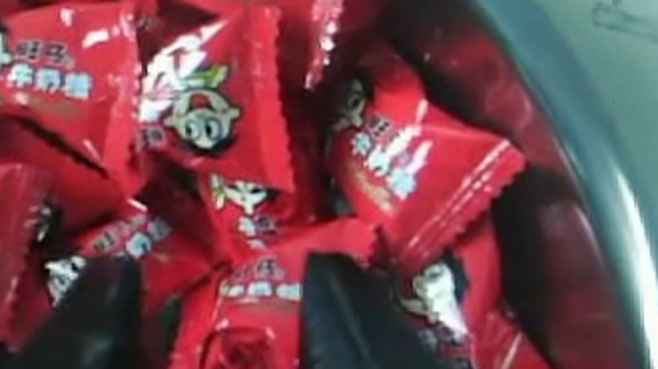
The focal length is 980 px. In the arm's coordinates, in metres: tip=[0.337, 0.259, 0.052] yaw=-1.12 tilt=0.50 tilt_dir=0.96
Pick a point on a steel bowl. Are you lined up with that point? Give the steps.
Steel bowl: at (591, 288)
Going straight down, the gripper lands at: (281, 278)
Error right in the image ≈ 0.047 m
Error up in the image ≈ 0.001 m
Image right, in the arm's axes = (cos(yaw), sin(yaw)) = (cos(-1.12), sin(-1.12)) = (0.436, -0.900)
Image up, in the arm's axes = (-sin(yaw), cos(yaw)) = (0.900, 0.436)
Move = error right × image right + error up × image up = 0.047 × (0.436, -0.900) + 0.001 × (0.900, 0.436) = (0.021, -0.042) m
Target = tip + move = (0.337, 0.259) + (0.021, -0.042) = (0.358, 0.217) m
Distance to move = √(0.021² + (-0.042)²) = 0.047 m
Lined up (within 0.02 m)? 0.047 ≥ 0.02, so no
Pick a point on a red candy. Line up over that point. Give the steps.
Red candy: at (417, 172)
Going straight down, the gripper lands at: (281, 278)
Error right in the image ≈ 0.021 m
Error up in the image ≈ 0.018 m
Image right, in the arm's axes = (cos(yaw), sin(yaw)) = (cos(-1.12), sin(-1.12)) = (0.436, -0.900)
Image up, in the arm's axes = (-sin(yaw), cos(yaw)) = (0.900, 0.436)
Move = error right × image right + error up × image up = 0.021 × (0.436, -0.900) + 0.018 × (0.900, 0.436) = (0.025, -0.011) m
Target = tip + move = (0.337, 0.259) + (0.025, -0.011) = (0.362, 0.248) m
Distance to move = √(0.025² + (-0.011)²) = 0.027 m
Lined up to begin with (within 0.02 m)? 0.027 ≥ 0.02, so no
